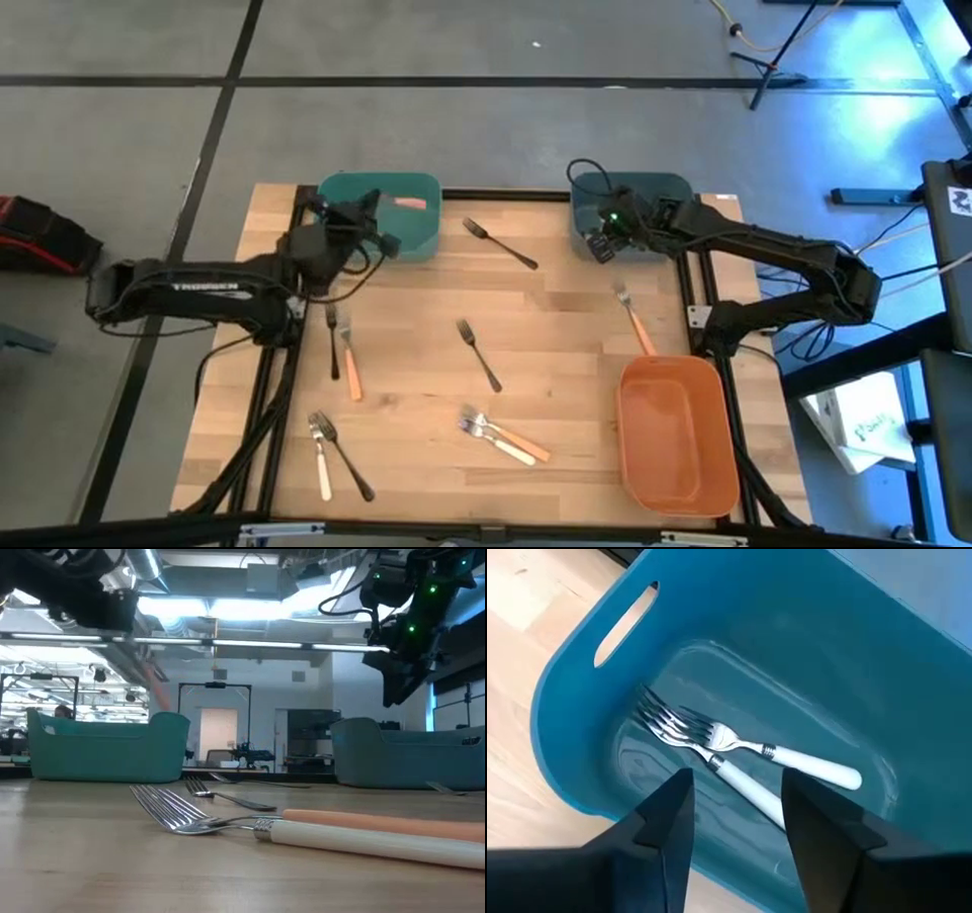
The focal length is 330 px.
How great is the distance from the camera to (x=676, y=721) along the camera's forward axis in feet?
0.851

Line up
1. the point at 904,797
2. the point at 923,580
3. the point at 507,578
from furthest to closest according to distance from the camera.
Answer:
the point at 923,580
the point at 904,797
the point at 507,578

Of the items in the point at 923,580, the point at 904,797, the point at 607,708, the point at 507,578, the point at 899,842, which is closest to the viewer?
the point at 899,842

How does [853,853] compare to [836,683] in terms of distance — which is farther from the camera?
[836,683]

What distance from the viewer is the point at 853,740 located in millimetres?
302

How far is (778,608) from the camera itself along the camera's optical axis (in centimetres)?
23.6

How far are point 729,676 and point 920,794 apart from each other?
0.185m

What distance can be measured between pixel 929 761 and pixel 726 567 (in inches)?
8.47

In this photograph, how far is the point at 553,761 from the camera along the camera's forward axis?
0.427ft

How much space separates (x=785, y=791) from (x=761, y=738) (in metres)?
0.175

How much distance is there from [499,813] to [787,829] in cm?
20.3

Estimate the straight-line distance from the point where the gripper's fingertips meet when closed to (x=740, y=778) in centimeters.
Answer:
15.2

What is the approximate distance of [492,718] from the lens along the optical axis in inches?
8.76

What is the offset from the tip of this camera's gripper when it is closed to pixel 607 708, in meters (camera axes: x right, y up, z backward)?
(-0.087, 0.034, -0.114)

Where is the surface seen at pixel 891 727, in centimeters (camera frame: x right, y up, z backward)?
(13.0, 0.3, -27.6)

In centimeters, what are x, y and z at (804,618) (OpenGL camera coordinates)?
(5.1, 7.7, -23.2)

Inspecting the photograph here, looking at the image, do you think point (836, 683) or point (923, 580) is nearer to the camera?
point (836, 683)

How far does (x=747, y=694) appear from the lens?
0.932 feet

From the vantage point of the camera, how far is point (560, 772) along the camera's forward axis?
0.133 meters

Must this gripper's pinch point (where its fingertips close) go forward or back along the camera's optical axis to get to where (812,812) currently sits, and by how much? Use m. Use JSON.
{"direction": "back", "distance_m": 0.026}

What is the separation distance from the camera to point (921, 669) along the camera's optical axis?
0.732 ft

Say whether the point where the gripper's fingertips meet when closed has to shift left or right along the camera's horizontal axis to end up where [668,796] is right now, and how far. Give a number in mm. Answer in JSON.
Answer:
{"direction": "left", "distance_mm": 18}

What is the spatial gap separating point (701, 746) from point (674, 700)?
43 millimetres

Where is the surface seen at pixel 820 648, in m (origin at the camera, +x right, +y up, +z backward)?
(0.066, 0.060, -0.247)

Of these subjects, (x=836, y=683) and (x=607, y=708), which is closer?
(x=607, y=708)

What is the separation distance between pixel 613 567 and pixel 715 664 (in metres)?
0.124

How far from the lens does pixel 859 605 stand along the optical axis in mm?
206
